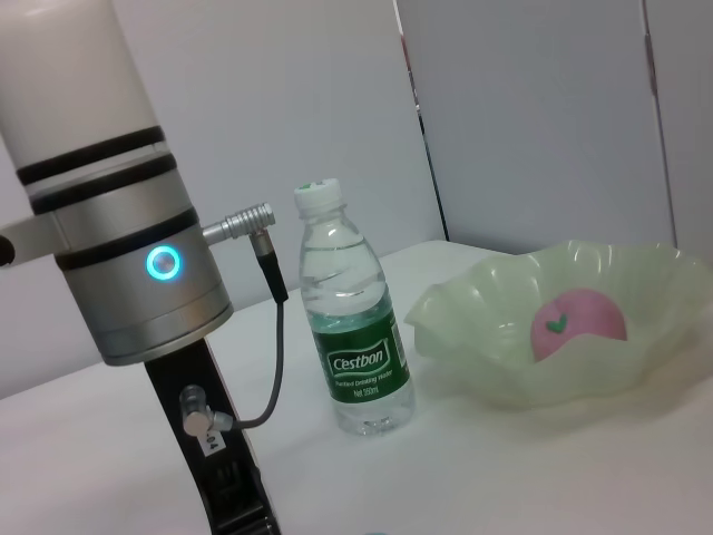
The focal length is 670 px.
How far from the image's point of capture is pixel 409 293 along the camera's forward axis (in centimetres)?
75.0

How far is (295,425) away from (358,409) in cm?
7.6

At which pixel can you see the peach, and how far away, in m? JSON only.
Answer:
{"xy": [576, 322], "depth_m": 0.468}

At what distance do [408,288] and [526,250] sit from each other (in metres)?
0.149

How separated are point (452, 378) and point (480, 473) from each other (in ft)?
0.424

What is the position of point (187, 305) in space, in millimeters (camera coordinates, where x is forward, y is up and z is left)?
(288, -16, 75)

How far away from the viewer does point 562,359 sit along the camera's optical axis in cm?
40.6

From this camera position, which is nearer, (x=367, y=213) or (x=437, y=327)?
(x=437, y=327)

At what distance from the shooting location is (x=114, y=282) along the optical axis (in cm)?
27.6

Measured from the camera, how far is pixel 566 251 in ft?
1.906

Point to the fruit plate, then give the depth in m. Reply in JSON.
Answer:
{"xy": [480, 334], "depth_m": 0.554}

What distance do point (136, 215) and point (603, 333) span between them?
32.1cm

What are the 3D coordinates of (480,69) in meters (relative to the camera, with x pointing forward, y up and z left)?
(0.757, 0.223, -0.130)

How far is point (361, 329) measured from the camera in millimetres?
449

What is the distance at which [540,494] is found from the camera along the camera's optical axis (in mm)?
372

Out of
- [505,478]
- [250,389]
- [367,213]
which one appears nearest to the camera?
[505,478]

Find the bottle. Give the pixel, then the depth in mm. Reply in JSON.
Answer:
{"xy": [353, 322], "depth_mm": 447}

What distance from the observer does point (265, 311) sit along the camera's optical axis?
82.3 centimetres

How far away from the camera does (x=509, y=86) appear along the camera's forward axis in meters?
0.721

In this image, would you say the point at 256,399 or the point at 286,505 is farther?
the point at 256,399
